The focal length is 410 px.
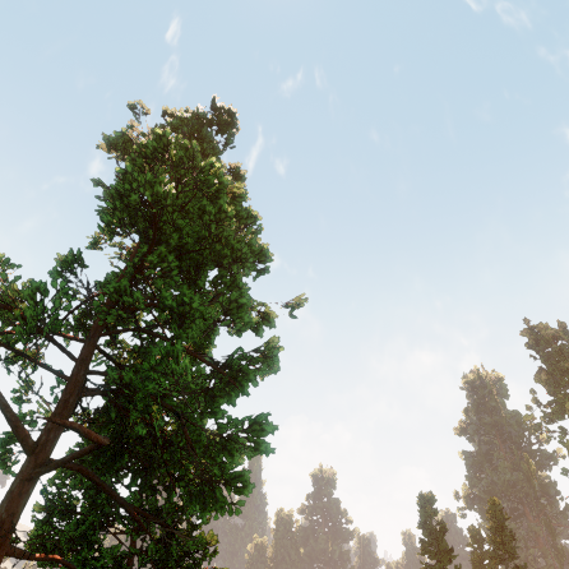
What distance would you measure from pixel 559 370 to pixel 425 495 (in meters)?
27.1

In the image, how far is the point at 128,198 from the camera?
13.9 metres

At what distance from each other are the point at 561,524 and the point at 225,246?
92.0 metres

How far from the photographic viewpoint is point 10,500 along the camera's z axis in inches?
477

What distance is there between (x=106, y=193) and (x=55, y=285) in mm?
8804

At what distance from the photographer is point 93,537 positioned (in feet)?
60.6

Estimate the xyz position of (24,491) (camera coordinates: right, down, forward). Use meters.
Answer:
(-7.69, 6.07, 12.40)

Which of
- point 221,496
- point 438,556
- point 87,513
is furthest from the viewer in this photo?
point 438,556

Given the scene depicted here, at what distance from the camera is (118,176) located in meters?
20.8

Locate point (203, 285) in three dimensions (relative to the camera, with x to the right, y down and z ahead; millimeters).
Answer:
(-3820, -47, 19154)

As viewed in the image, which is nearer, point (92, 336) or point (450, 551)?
point (92, 336)

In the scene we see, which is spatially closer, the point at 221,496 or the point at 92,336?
the point at 221,496

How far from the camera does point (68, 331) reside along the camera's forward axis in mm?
21181

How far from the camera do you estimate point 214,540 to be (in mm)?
20326

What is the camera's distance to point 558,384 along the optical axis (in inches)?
2162

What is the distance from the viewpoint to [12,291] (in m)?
15.4

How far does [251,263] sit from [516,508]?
8876 centimetres

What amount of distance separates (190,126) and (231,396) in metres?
17.7

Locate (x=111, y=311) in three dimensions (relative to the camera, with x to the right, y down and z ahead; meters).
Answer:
(-6.53, 0.97, 15.46)

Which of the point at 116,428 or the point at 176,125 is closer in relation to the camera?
the point at 116,428

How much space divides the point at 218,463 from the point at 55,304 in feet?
27.0

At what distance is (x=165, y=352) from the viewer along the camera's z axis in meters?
12.3

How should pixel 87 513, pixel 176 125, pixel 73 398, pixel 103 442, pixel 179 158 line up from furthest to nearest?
pixel 176 125, pixel 87 513, pixel 179 158, pixel 73 398, pixel 103 442
